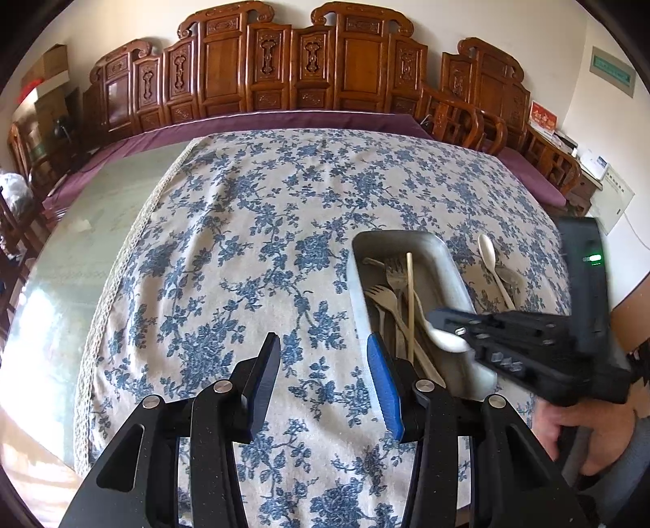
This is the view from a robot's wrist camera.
**Please report the distance between the lens and the spot at pixel x=406, y=70.**
91.4 cm

**Pick the farther one: the spot at pixel x=341, y=228 or the spot at pixel x=468, y=120.**
the spot at pixel x=468, y=120

**Is it the case that the spot at pixel x=206, y=166 lies farther from the camera than the spot at pixel x=368, y=237? True or false?**
true

**I'm wondering how far the spot at pixel x=368, y=237 is from the spot at pixel x=468, y=120.**
84.8 cm

